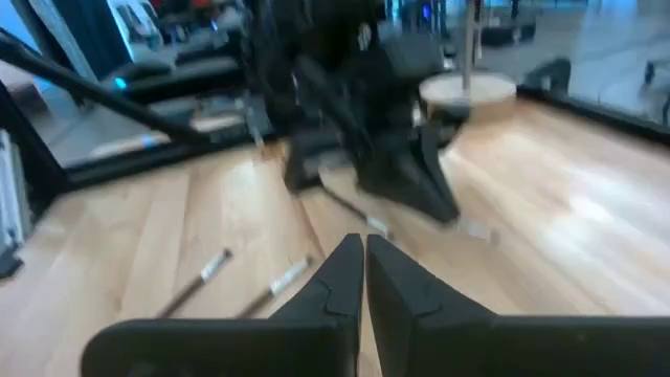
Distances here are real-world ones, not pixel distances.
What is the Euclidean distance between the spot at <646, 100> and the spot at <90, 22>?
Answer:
About 5.097 meters apart.
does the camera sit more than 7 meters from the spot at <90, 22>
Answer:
no
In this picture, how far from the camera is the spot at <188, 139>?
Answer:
About 0.516 meters from the camera.
